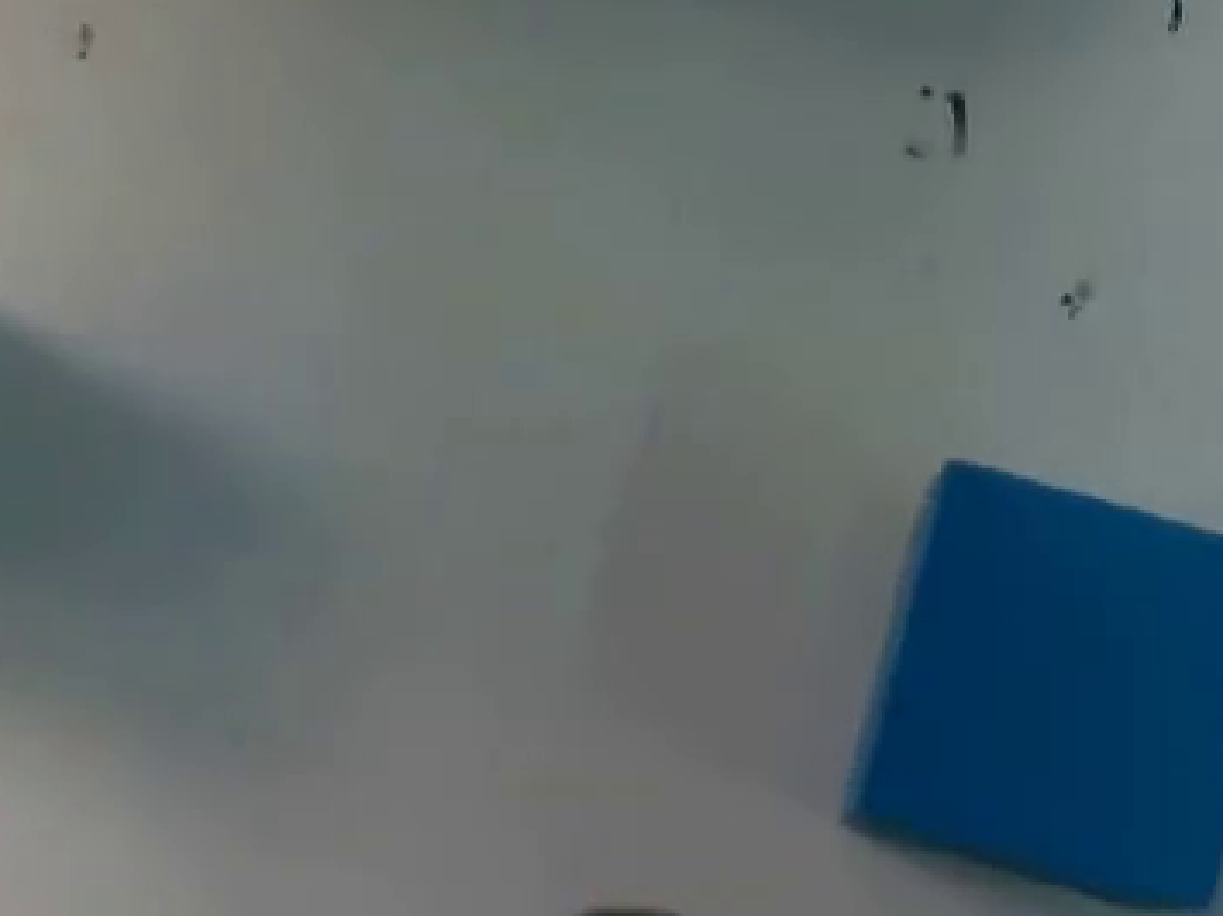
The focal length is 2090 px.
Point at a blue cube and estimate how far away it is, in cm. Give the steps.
Pixel: (1062, 721)
Opposite edges: (1024, 872), (1117, 509)
Span in the image = √((1117 - 1024)² + (872 - 509)²) = 375 px
True span ≈ 5.1 cm
Distance = focal length · true span / span in the image = 2090 · 5.1 / 375 = 28.4 cm
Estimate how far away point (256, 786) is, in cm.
32.5
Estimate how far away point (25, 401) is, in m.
0.339
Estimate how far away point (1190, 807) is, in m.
0.278
